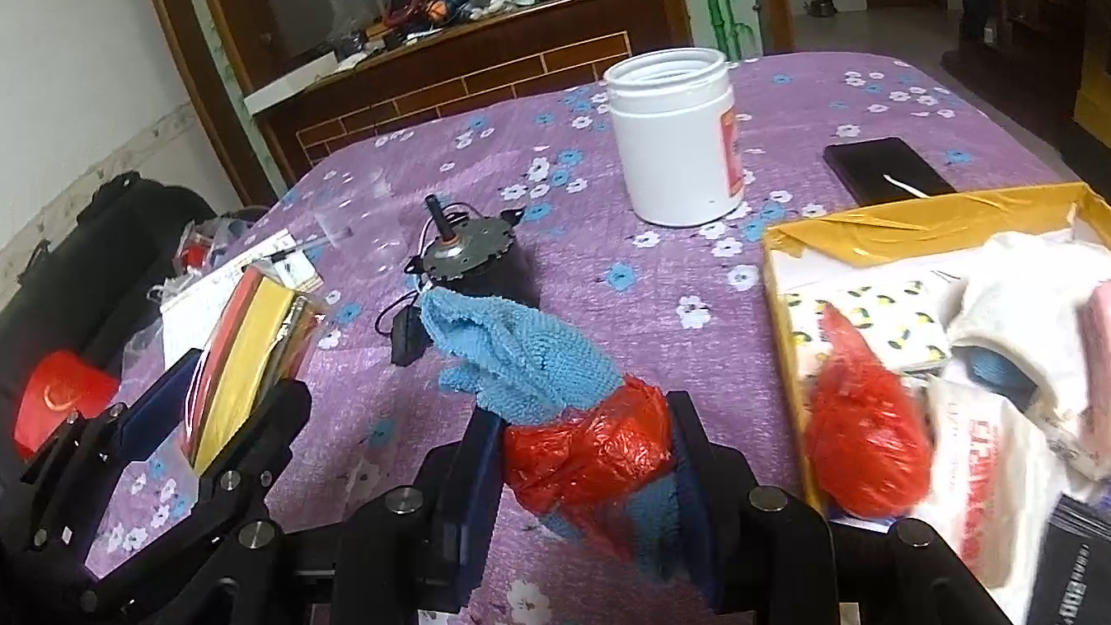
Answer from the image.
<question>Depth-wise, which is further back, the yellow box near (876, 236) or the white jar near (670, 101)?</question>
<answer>Measured from the camera, the farther of the yellow box near (876, 236) and the white jar near (670, 101) is the white jar.</answer>
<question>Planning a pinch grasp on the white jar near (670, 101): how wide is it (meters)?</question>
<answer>The real width of the white jar near (670, 101) is roughly 0.080 meters.</answer>
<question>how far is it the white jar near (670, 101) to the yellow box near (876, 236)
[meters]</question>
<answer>The distance separating the white jar near (670, 101) and the yellow box near (876, 236) is roughly 0.147 meters.</answer>
